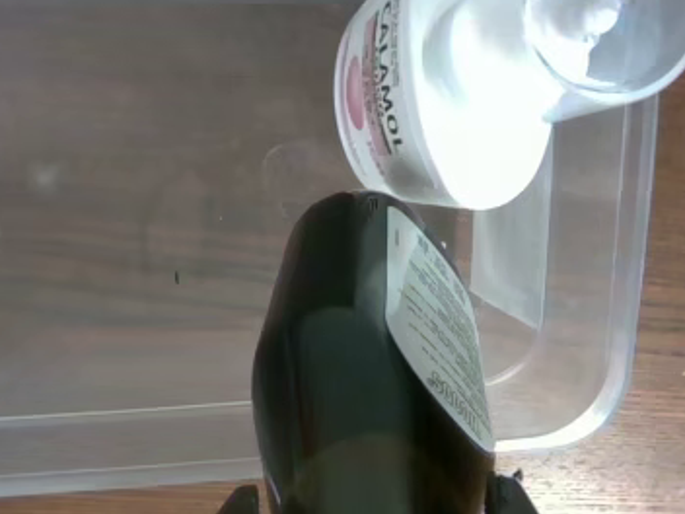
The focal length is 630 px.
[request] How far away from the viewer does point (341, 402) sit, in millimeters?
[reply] 93
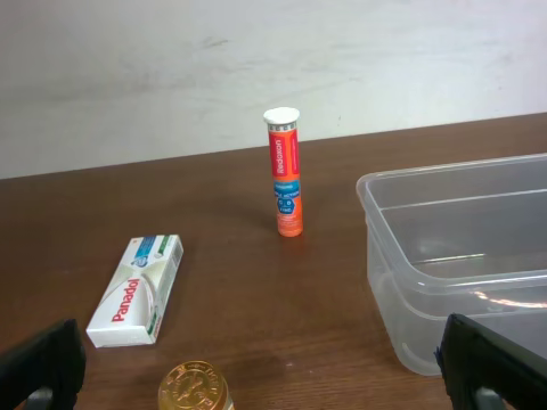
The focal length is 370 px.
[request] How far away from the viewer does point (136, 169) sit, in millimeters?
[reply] 597
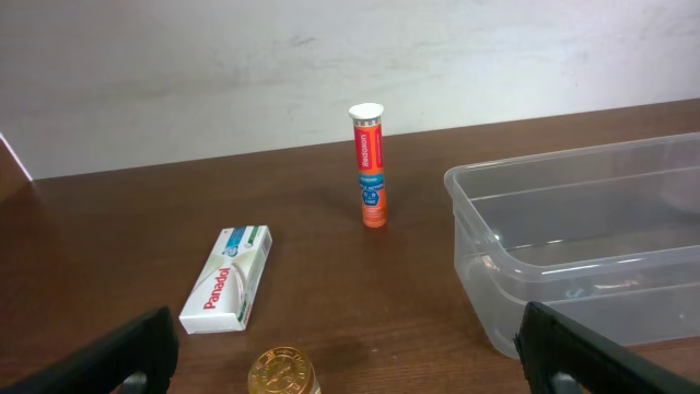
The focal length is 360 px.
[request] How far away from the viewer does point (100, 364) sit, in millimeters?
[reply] 67
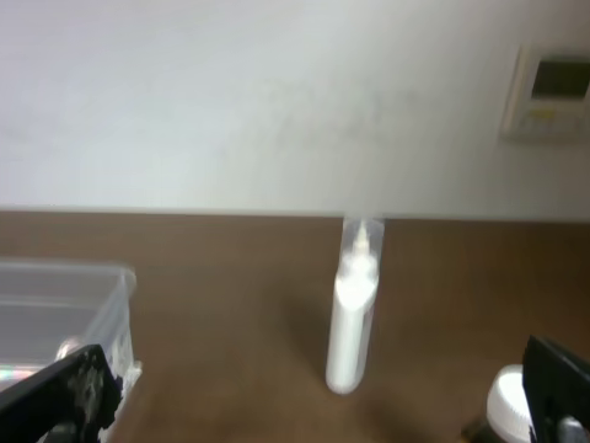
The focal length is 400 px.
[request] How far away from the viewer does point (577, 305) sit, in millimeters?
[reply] 443
